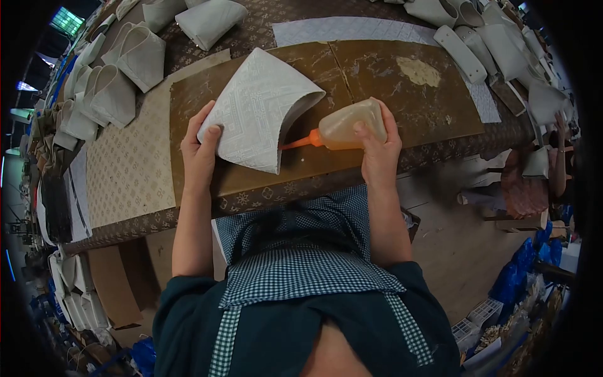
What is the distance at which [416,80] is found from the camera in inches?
13.18

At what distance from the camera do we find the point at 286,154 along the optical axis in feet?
1.135

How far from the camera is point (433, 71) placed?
1.078ft

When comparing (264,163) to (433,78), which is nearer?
(264,163)

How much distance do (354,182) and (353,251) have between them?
0.171 meters

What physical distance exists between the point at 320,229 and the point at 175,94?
0.518 meters

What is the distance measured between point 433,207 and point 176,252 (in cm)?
131.6

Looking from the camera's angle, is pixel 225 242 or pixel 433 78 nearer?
pixel 433 78

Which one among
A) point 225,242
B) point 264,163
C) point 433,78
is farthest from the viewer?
point 225,242

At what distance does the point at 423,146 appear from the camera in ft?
1.110

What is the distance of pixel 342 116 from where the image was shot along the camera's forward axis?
26.7 centimetres

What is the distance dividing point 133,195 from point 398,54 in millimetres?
768

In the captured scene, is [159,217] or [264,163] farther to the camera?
[159,217]

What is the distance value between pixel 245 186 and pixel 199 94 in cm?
24.6

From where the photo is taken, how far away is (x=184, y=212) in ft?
0.979

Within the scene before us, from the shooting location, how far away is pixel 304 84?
0.923 feet

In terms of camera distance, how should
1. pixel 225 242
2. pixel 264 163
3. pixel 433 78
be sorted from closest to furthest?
pixel 264 163 < pixel 433 78 < pixel 225 242

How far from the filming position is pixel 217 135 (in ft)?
0.916

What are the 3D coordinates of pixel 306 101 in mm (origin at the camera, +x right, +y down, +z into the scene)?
(23, -162, 335)

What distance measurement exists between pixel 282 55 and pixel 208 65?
7.32 inches

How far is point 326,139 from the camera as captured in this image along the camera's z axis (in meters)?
0.291

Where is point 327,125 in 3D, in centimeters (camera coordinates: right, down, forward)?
(5.0, -9.6, 28.3)

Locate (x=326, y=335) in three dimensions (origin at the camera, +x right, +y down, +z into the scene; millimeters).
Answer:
(36, 163, 165)
